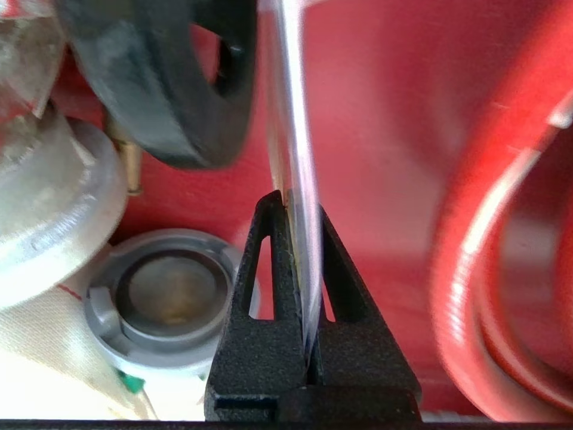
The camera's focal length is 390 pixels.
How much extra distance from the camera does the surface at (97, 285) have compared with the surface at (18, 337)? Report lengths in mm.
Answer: about 37 mm
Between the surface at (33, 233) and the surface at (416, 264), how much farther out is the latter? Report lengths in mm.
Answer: about 170 mm
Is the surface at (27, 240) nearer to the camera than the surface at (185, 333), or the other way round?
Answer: the surface at (27, 240)
